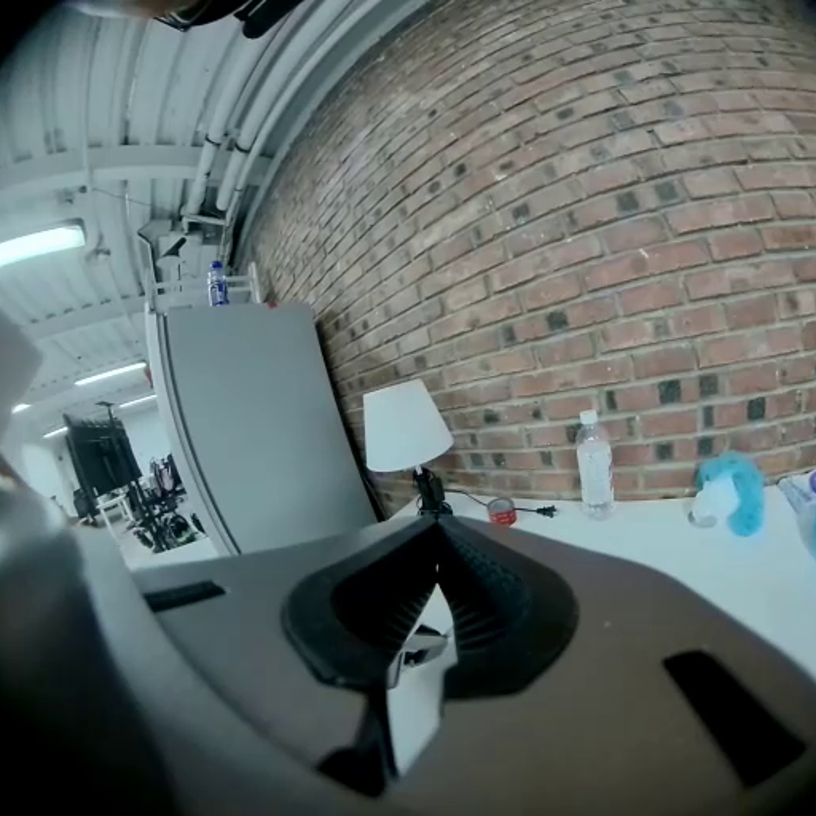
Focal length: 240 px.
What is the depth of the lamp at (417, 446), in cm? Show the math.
Actual size ≈ 19.0 cm
Endpoints: (365, 450), (450, 445)
Size in the image = √((450 - 365)² + (450 - 445)²) = 85 px
Depth = focal length × actual size / size in the image = 240 × 19.0 / 85 = 53.6 cm
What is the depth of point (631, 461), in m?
0.403
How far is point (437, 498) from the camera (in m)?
0.566
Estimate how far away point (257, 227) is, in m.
1.158
